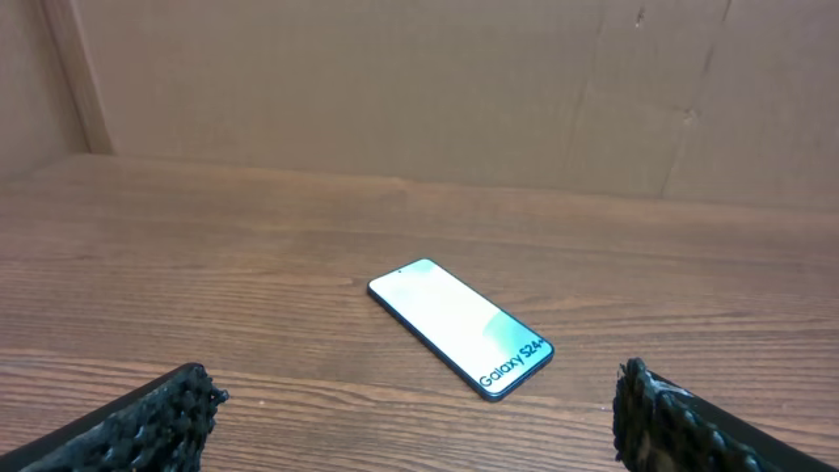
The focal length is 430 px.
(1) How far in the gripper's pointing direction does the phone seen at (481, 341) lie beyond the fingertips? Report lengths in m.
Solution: 0.192 m more.
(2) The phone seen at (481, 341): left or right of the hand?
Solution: It's right for the phone seen at (481, 341).
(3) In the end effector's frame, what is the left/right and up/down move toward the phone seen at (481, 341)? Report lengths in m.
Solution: It's 0.048 m right and 0.148 m down.
